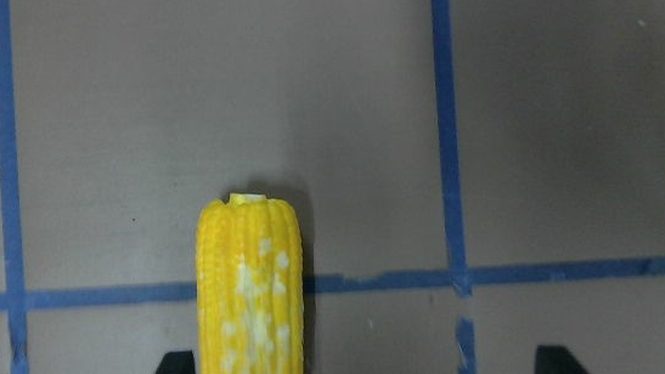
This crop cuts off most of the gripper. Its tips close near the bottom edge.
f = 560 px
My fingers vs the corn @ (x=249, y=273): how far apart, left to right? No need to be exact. left 4 centimetres
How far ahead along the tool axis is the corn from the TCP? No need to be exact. 9 centimetres
